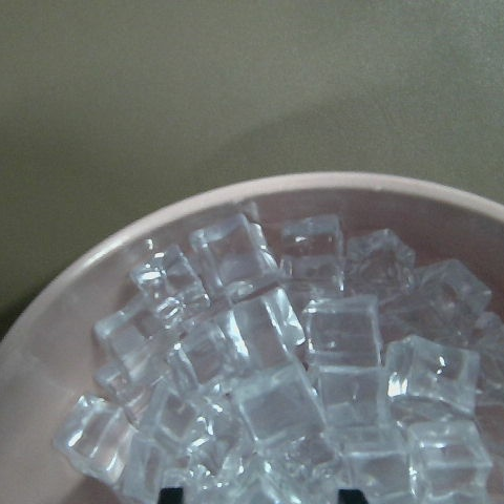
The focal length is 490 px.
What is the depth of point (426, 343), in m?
0.159
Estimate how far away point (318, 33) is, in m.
0.196
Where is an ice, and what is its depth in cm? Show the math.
Position in the image: (423, 368)
Opposite edges: (386, 362), (475, 382)
Apparent size = sqrt((475 - 386)**2 + (382 - 362)**2) = 91 px
Physical size ~ 2.9 cm
Distance = focal length * physical size / apparent size = 490 * 2.9 / 91 = 15.6 cm
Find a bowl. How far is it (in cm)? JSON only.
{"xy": [39, 372], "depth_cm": 15.3}
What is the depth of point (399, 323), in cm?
16.8
